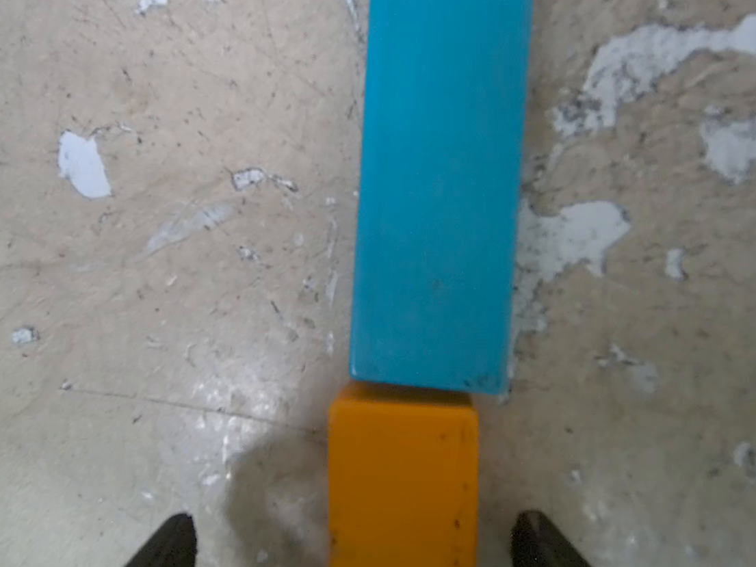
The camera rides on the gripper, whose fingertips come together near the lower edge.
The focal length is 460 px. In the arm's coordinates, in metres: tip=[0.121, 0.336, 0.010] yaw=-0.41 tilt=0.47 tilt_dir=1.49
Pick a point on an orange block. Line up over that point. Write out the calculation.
Orange block: pixel (403, 544)
Where the gripper would land: (354, 540)
Gap right in the picture ≈ 0.010 m
Gap up in the picture ≈ 0.003 m
Picture right, in the arm's axes = (cos(yaw), sin(yaw)) = (cos(-0.41), sin(-0.41)) = (0.917, -0.399)
Picture up, in the arm's axes = (-sin(yaw), cos(yaw)) = (0.399, 0.917)
Move = gap right * picture right + gap up * picture up = 0.010 * (0.917, -0.399) + 0.003 * (0.399, 0.917) = (0.010, -0.001) m
Goal = tip + move = (0.121, 0.336) + (0.010, -0.001) = (0.131, 0.335) m
Distance to move = sqrt(0.010^2 + (-0.001)^2) = 0.010 m
Lined up before moving (within 0.02 m)? 0.010 < 0.02, so yes
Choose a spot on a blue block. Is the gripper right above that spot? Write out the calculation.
Blue block: pixel (440, 151)
Where the gripper would land: (354, 540)
Gap right in the picture ≈ 0.016 m
Gap up in the picture ≈ 0.072 m
Picture right, in the arm's axes = (cos(yaw), sin(yaw)) = (cos(-0.41), sin(-0.41)) = (0.917, -0.399)
Picture up, in the arm's axes = (-sin(yaw), cos(yaw)) = (0.399, 0.917)
Move = gap right * picture right + gap up * picture up = 0.016 * (0.917, -0.399) + 0.072 * (0.399, 0.917) = (0.043, 0.060) m
Goal = tip + move = (0.121, 0.336) + (0.043, 0.060) = (0.164, 0.396) m
Distance to move = sqrt(0.043^2 + 0.060^2) = 0.074 m
Lined up (within 0.02 m)? 0.074 >= 0.02, so no
